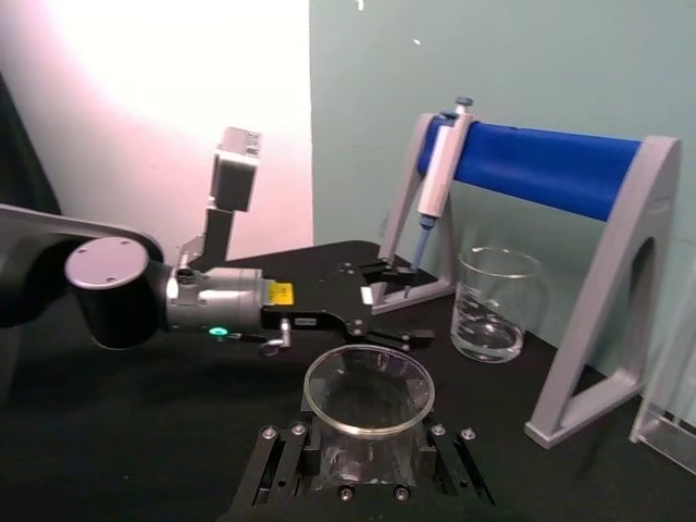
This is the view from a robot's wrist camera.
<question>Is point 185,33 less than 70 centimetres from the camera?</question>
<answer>nope</answer>
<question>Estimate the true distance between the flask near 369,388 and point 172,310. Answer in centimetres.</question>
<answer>22.1 centimetres</answer>
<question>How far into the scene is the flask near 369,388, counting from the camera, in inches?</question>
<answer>7.0 inches</answer>
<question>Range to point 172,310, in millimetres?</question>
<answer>341 millimetres</answer>
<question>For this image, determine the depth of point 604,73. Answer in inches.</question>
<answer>17.3 inches</answer>
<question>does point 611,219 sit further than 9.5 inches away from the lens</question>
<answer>yep</answer>
